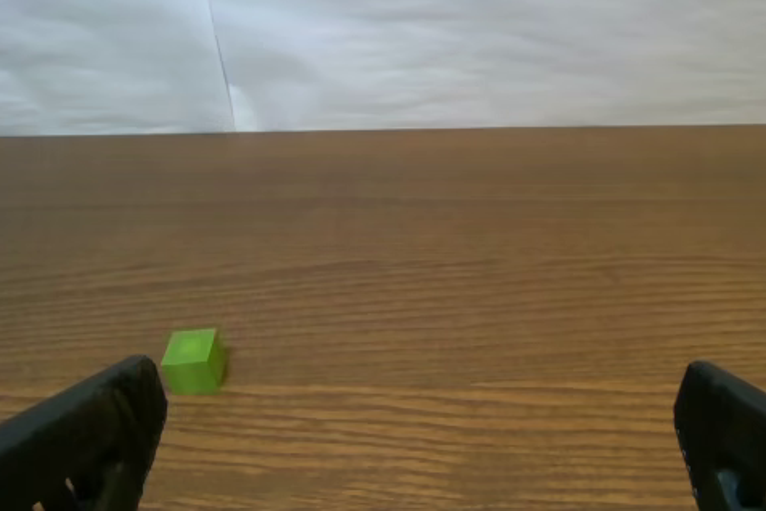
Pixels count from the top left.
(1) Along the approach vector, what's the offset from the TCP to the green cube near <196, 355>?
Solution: 15 cm
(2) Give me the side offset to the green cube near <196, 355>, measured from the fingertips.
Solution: 13 cm to the left
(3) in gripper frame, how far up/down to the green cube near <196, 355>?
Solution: 13 cm down
